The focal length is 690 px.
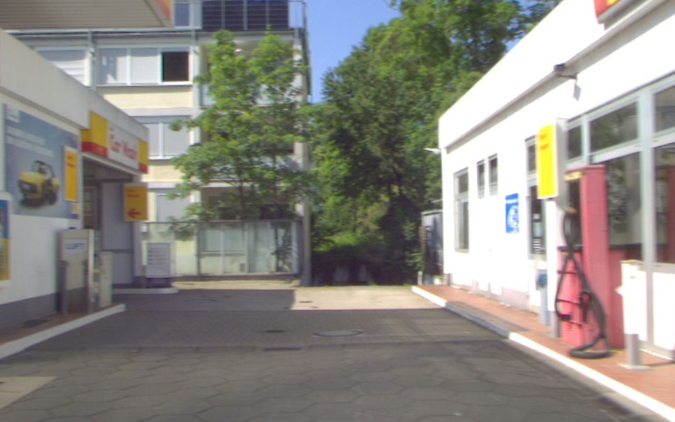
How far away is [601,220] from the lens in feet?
25.5

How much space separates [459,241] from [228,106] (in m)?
9.52

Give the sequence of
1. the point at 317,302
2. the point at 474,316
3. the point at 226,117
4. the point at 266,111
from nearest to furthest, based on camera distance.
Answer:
the point at 474,316 < the point at 317,302 < the point at 266,111 < the point at 226,117

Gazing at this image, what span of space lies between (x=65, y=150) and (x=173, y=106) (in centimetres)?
1452

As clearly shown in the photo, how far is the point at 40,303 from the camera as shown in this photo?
1150 centimetres

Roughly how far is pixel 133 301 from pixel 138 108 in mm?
12452

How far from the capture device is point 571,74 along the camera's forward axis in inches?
382

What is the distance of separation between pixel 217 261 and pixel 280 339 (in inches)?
667

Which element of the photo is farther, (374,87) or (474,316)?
(374,87)

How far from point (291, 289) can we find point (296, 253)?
3632mm

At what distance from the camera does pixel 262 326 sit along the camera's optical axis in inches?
468

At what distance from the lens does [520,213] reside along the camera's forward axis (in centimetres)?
1215

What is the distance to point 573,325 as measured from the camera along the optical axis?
802 centimetres

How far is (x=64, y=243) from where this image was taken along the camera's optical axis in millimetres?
12212

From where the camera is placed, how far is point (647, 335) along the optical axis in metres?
7.56

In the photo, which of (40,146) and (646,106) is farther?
(40,146)

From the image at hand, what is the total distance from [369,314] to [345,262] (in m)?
24.1

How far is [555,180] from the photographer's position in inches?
338

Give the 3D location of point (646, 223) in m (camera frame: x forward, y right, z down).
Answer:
(7.61, 3.40, 0.13)

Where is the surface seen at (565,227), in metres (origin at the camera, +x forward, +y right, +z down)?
(8.74, 2.88, 0.21)

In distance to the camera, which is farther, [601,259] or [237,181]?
[237,181]

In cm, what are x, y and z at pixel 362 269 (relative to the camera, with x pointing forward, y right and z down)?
(3749, 137, 305)

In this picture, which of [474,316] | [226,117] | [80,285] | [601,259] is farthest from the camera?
[226,117]
